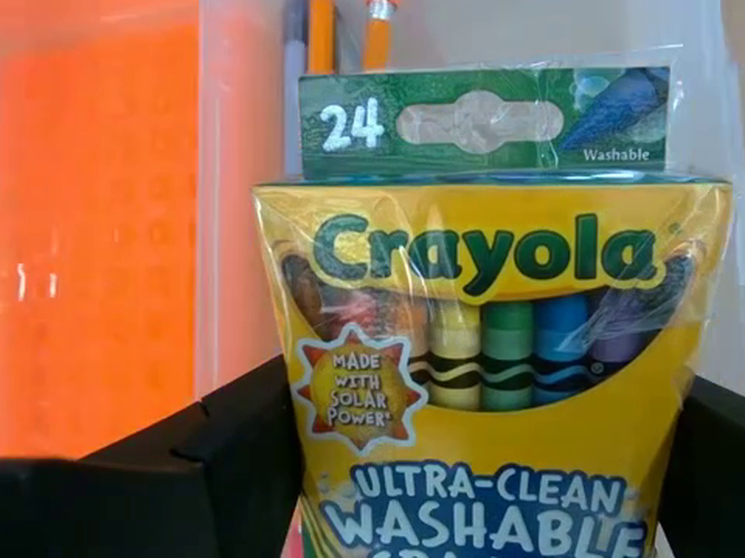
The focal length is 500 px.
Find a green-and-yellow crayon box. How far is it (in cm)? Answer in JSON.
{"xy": [492, 296], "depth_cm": 7.4}
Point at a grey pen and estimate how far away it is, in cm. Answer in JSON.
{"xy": [300, 25], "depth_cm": 16.5}
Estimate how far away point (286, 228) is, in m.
0.076
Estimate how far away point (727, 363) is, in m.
0.138
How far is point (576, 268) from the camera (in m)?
0.072
